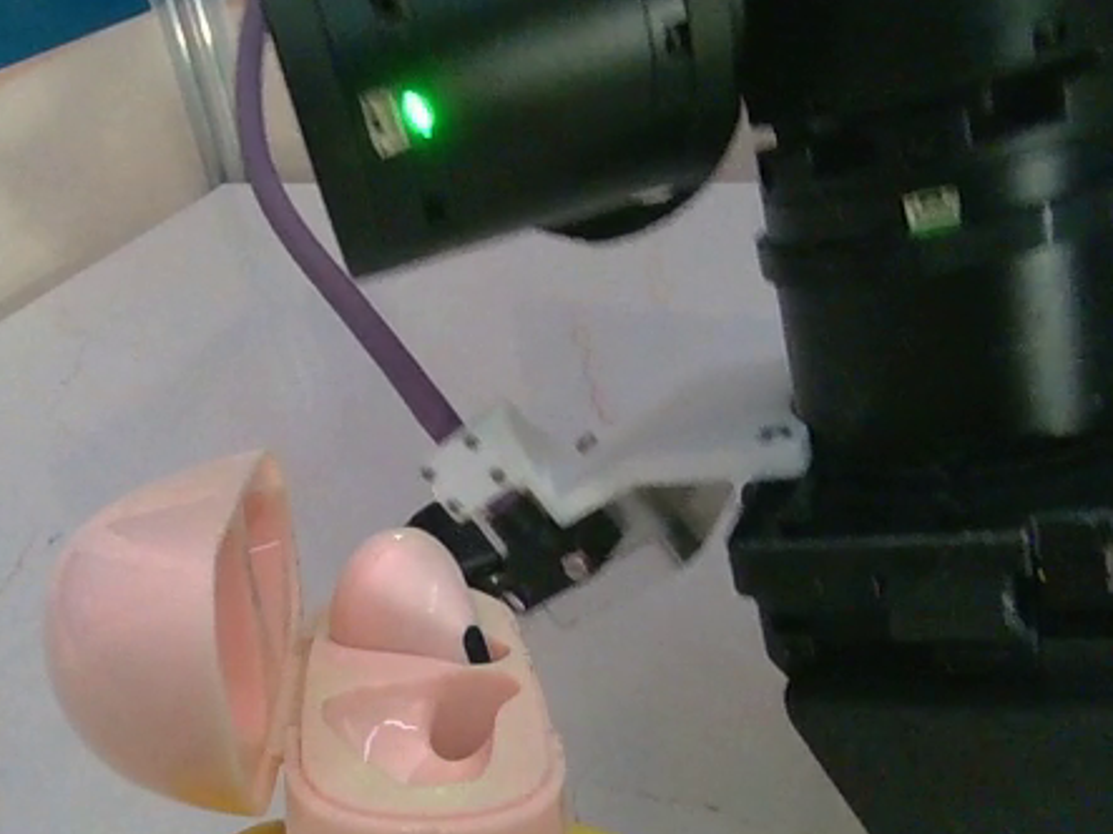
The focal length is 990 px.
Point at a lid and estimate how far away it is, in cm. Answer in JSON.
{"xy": [174, 599], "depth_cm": 6.7}
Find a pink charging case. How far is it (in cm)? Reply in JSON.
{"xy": [420, 762], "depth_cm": 7.5}
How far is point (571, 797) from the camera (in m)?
0.261
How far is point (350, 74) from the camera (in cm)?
12.7
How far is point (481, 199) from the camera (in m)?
0.138
